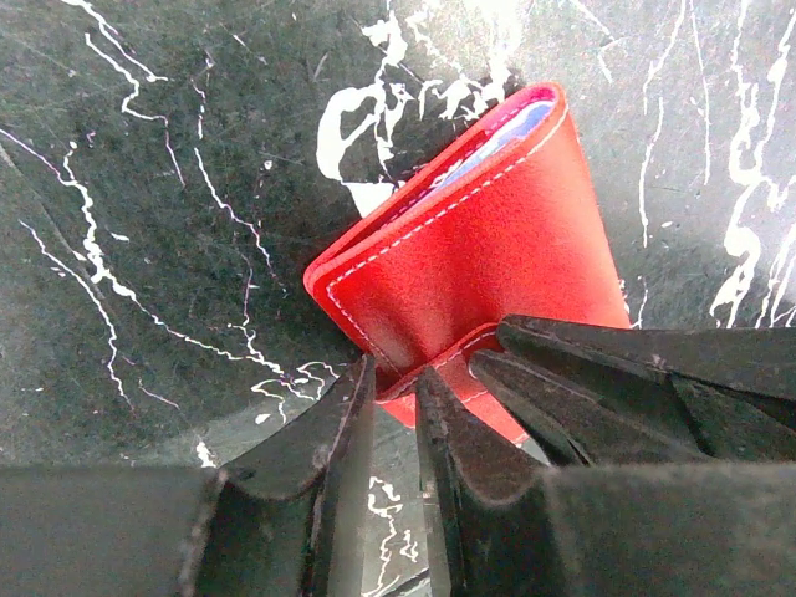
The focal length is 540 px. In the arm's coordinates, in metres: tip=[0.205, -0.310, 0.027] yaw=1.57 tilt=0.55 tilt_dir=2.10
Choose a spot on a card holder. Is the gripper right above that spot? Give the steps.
Card holder: at (481, 245)
Where the gripper would land: (392, 367)
Gap right in the picture ≈ 0.020 m
Gap up in the picture ≈ 0.037 m
Picture right, in the arm's axes = (cos(yaw), sin(yaw)) = (cos(1.57), sin(1.57)) = (0.001, 1.000)
Picture up, in the arm's axes = (-sin(yaw), cos(yaw)) = (-1.000, 0.001)
Move = gap right * picture right + gap up * picture up = 0.020 * (0.001, 1.000) + 0.037 * (-1.000, 0.001) = (-0.037, 0.020) m
Target = tip + move = (0.205, -0.310) + (-0.037, 0.020) = (0.168, -0.290) m
Length of the move = sqrt((-0.037)^2 + 0.020^2) = 0.042 m
Lined up (within 0.02 m)? 0.042 >= 0.02, so no
